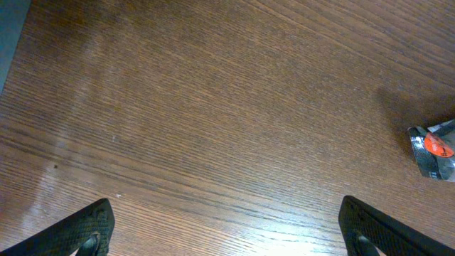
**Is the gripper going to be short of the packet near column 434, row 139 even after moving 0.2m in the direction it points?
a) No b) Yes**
a) No

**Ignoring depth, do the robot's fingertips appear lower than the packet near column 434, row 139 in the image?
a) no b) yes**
b) yes

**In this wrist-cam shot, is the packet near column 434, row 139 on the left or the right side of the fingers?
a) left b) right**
b) right

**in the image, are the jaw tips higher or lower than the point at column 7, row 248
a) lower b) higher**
b) higher

